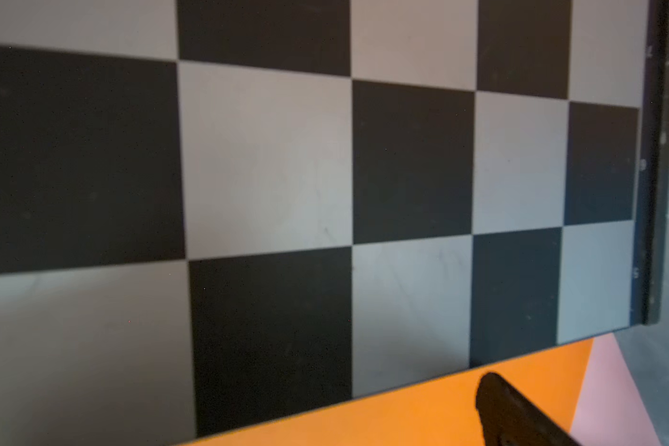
Would the gripper have to move left or right to meet the black-and-grey checkered board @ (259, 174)?
left
How much should the hand move up or down, in its own frame, to line up with the black-and-grey checkered board, in cm? Just the number. Use signs: + is down.
-6.5
